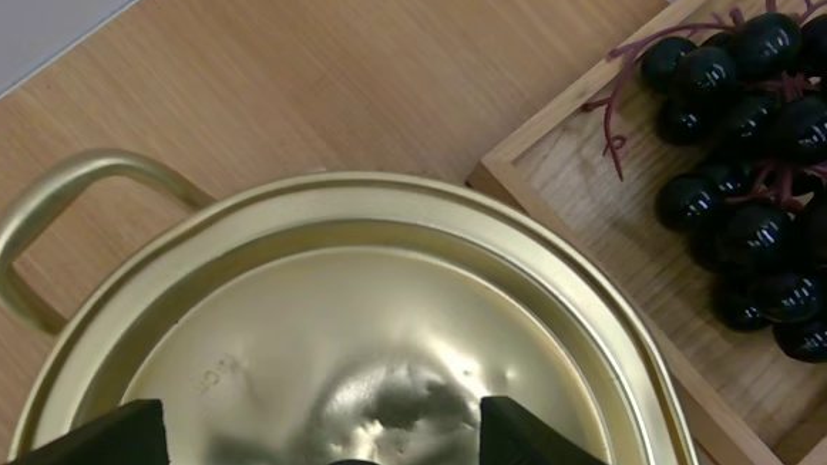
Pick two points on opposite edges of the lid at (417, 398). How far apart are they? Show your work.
Real size ≈ 15.7 cm
Edge pixels: (30, 401), (673, 397)
Apparent size = √((673 - 30)² + (401 - 397)²) = 643 px
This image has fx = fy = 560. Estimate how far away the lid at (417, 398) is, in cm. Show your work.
Distance = focal length · real size / apparent size = 560 · 15.7 / 643 = 13.7 cm
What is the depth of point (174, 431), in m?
0.137
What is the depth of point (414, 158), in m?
0.223
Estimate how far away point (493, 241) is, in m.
0.144
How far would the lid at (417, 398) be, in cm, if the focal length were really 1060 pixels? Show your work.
Distance = focal length · real size / apparent size = 1060 · 15.7 / 643 = 25.9 cm
